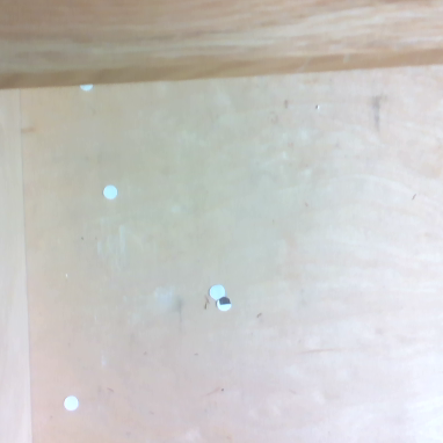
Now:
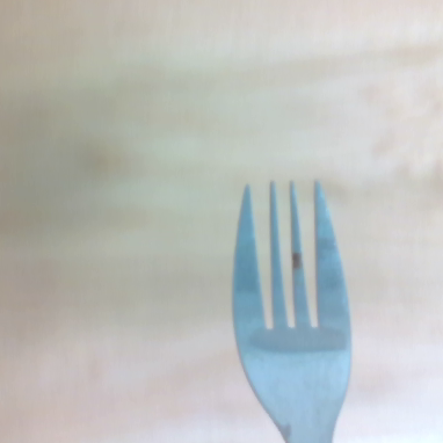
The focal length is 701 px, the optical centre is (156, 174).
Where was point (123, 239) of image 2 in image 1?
out of view
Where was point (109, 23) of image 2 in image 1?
out of view
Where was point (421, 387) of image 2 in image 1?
out of view
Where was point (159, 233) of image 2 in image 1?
out of view
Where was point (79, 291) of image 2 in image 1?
out of view
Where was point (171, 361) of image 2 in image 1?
out of view
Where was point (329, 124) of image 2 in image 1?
out of view
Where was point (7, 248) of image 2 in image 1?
out of view
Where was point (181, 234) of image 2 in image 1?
out of view
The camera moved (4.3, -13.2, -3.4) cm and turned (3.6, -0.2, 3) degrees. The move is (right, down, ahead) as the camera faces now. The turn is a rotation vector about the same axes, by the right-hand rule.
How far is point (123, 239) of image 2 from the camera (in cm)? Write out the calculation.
Match in image 1: out of view, so can't triangulate
Estimated depth ≈ 25.5 cm
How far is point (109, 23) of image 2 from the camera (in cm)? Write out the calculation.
Match in image 1: out of view, so can't triangulate
Estimated depth ≈ 26.3 cm
